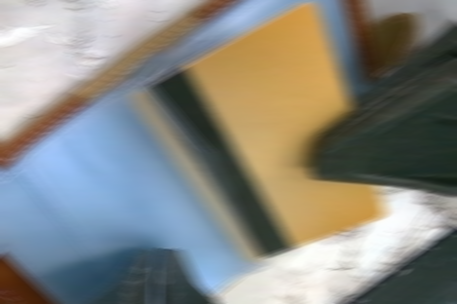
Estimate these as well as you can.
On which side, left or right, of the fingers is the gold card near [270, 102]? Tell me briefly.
With the gripper as reference, the gold card near [270, 102] sits to the right.

